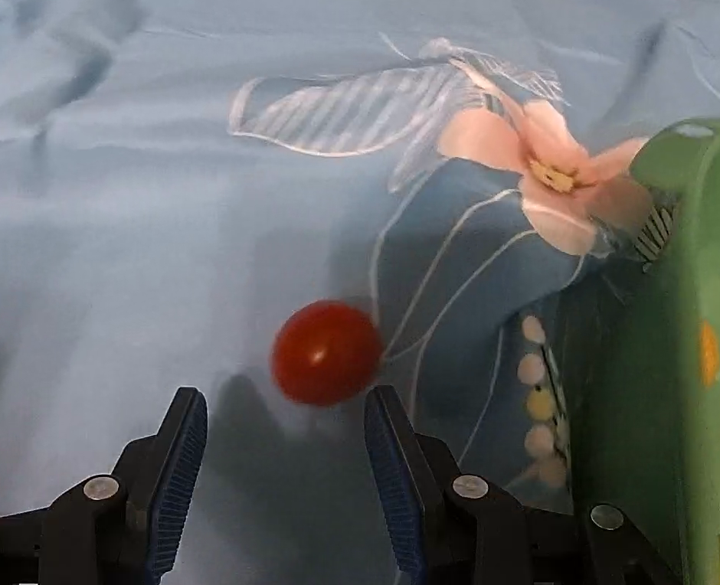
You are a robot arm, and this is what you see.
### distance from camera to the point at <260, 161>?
Around 17.0cm.

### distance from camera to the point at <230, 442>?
Around 13.1cm.

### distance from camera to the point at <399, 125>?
Around 16.9cm.

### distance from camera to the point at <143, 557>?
Around 5.9cm.

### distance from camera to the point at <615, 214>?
Around 15.0cm.

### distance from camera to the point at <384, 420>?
Around 10.4cm.

